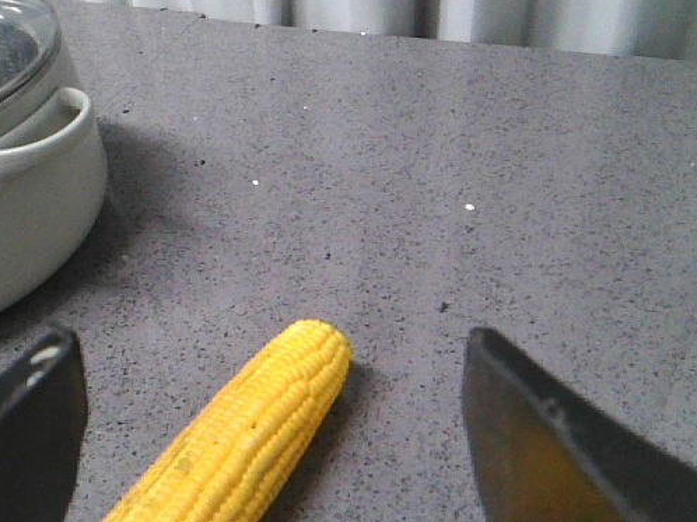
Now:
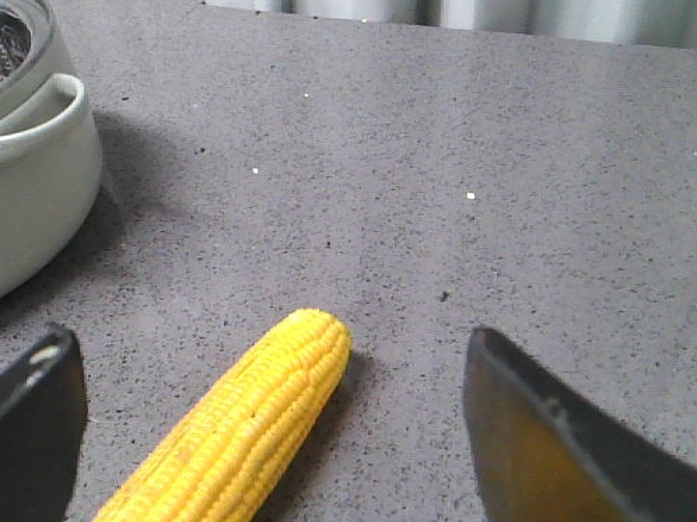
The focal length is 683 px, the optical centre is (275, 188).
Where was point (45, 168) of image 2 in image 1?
[47, 181]
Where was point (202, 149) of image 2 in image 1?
[202, 161]
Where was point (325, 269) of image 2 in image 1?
[325, 280]
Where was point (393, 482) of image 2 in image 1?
[394, 492]
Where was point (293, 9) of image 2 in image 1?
[292, 22]
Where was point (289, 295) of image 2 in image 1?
[289, 307]
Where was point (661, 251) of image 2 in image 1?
[658, 261]
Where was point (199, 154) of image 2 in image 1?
[199, 166]
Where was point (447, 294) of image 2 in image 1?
[446, 305]
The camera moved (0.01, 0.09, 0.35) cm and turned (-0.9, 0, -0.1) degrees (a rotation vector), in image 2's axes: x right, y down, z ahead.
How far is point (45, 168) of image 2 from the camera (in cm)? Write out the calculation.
Same point in image 1: (47, 181)
Lens distortion: small
Corrected for the turn = (47, 181) rotated by (0.9, 0, 0.1) degrees = (47, 170)
Disparity in x = 47 − 45 = 2 px, too small to triangulate
Depth by eye ≈ 38.7 cm
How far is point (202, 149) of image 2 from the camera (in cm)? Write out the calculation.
Same point in image 1: (202, 161)
Lens distortion: small
Corrected for the turn = (202, 161) rotated by (0.9, 0, 0.1) degrees = (202, 150)
Disparity in y = 150 − 149 = 1 px, too small to triangulate
Depth by eye ≈ 52.9 cm
